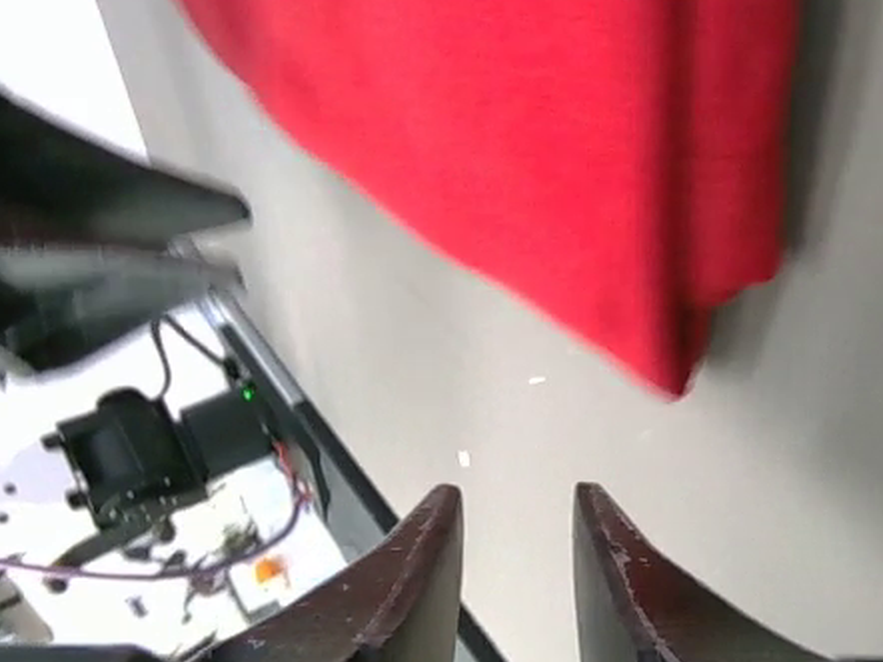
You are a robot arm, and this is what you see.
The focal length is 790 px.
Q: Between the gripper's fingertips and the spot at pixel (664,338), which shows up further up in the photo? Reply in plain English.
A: In the photo, the spot at pixel (664,338) appears further up.
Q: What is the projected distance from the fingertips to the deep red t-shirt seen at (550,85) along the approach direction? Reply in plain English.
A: Looks like 1.8 inches.
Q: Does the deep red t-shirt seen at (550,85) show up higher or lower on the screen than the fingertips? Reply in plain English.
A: The deep red t-shirt seen at (550,85) is higher in the shot.
